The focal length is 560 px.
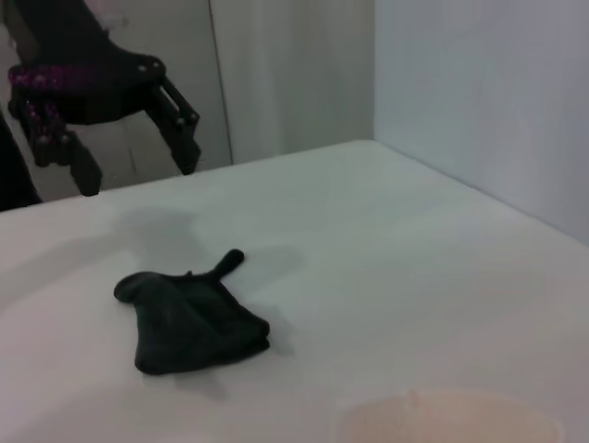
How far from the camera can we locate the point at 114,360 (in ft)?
1.33

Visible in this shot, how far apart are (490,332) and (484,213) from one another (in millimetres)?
196

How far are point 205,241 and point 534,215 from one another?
32.4 centimetres

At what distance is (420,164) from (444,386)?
15.03 inches

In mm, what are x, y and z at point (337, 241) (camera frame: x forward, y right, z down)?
(536, 41, 20)

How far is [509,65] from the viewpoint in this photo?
0.54 m

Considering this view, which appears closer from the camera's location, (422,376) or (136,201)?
(422,376)

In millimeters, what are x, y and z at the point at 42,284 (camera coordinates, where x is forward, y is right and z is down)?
(504, -223, 56)

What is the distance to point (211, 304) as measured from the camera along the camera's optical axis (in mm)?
424

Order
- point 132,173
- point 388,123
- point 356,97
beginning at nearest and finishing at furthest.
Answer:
1. point 388,123
2. point 356,97
3. point 132,173

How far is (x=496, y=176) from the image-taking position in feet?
1.94

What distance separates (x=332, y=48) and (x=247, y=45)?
44.9 centimetres

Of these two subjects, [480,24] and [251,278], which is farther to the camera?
[480,24]

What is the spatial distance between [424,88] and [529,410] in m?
0.43

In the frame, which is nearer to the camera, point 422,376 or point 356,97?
point 422,376

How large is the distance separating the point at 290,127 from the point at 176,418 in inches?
45.24

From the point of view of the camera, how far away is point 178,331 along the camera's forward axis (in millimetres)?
392

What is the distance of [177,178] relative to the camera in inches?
27.37

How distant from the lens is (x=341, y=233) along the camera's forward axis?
1.806ft

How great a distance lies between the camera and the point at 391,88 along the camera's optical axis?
73.0 centimetres

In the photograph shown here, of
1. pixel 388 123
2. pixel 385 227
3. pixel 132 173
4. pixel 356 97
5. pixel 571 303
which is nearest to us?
pixel 571 303

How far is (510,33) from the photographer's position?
1.739 ft

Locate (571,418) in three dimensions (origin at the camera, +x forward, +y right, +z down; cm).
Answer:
(33.2, 16.3, 11.6)
